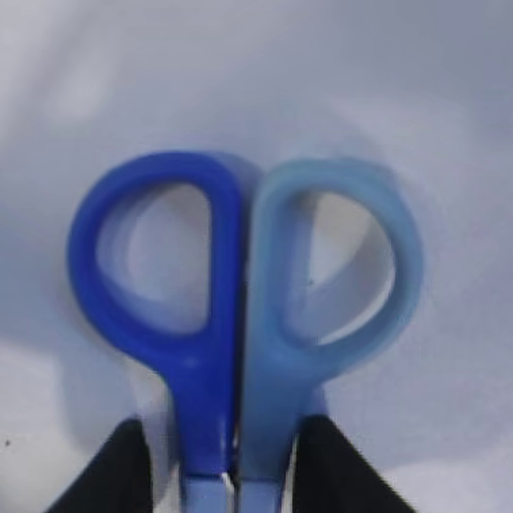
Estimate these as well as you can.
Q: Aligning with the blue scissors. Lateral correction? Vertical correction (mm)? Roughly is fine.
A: 4 millimeters right; 17 millimeters up
